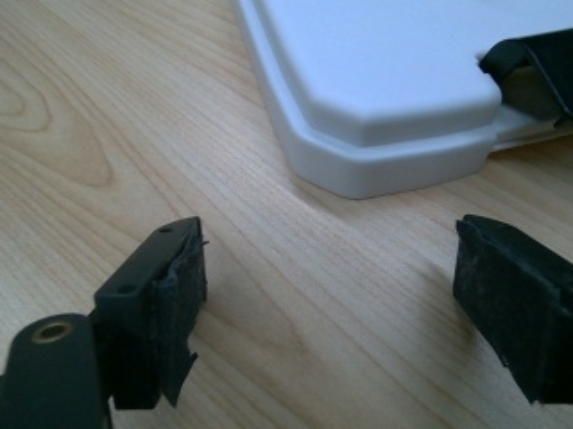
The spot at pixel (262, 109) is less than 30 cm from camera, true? Yes
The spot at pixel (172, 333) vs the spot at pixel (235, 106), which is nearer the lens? spot at pixel (172, 333)
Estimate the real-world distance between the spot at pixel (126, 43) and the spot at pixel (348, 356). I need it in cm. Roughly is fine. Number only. 15
